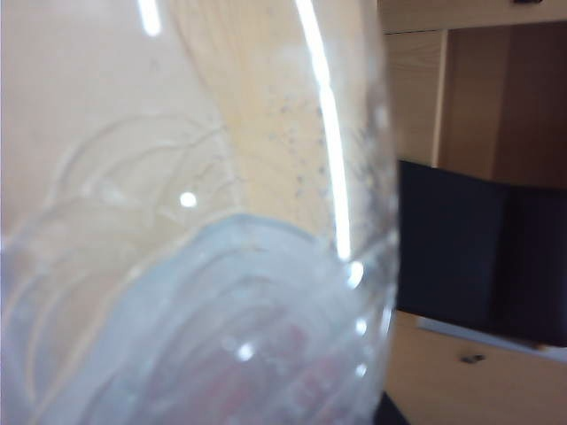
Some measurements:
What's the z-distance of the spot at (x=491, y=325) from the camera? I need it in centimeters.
About 109.2 centimeters.
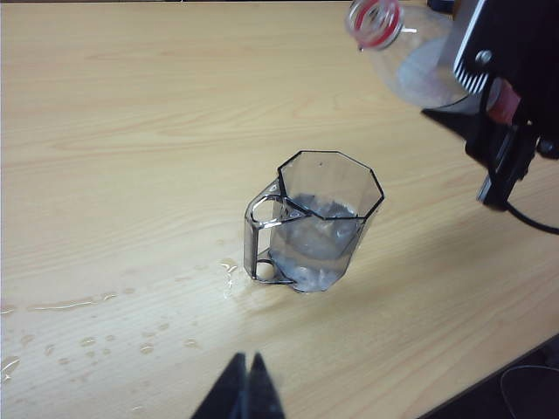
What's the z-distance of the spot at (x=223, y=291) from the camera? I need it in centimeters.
About 34.1 centimeters.
